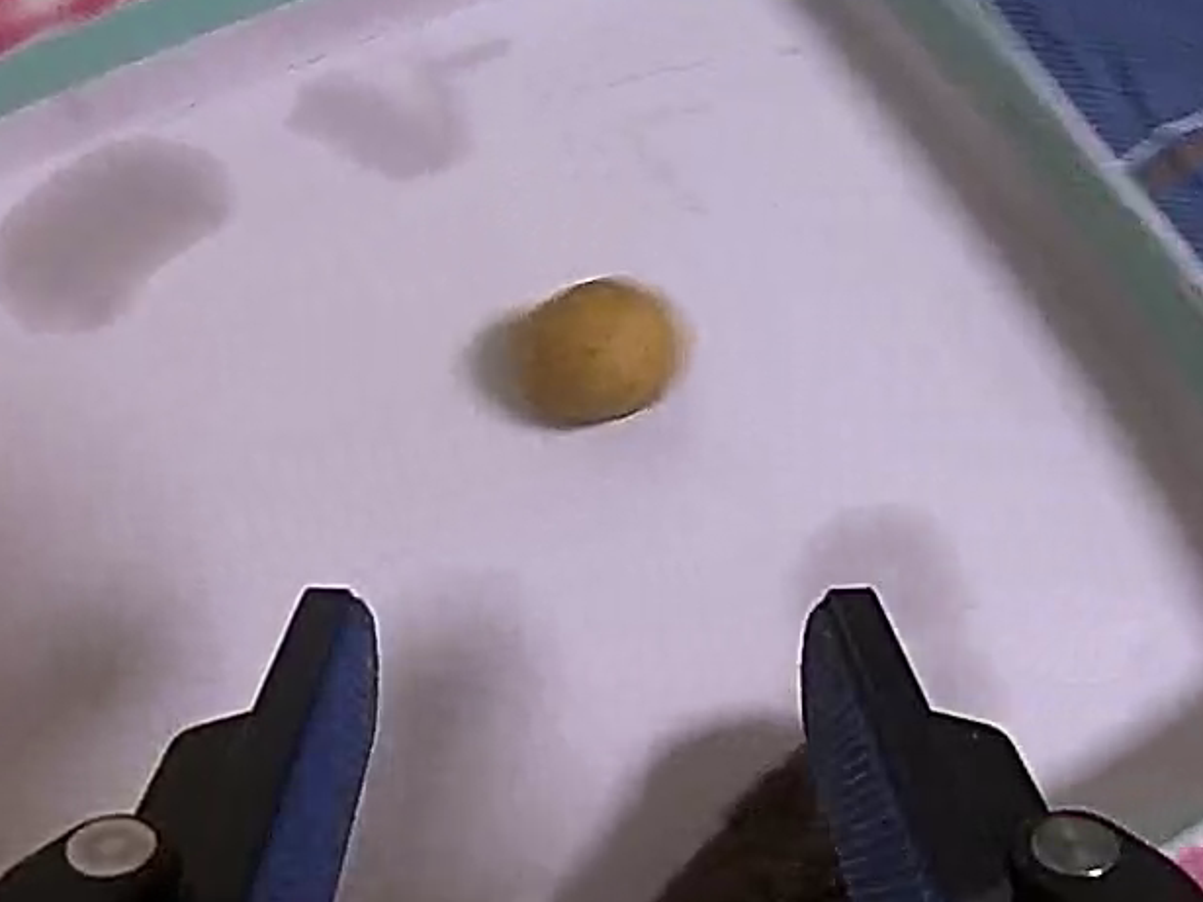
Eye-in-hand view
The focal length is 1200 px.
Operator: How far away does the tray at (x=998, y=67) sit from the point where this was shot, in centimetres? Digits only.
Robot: 22.4
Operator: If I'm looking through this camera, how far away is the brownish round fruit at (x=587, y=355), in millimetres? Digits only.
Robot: 199
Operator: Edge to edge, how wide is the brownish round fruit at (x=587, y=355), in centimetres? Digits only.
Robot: 3.0
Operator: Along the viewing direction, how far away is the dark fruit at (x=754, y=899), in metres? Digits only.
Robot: 0.147
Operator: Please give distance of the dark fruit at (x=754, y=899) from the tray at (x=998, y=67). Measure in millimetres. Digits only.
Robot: 160
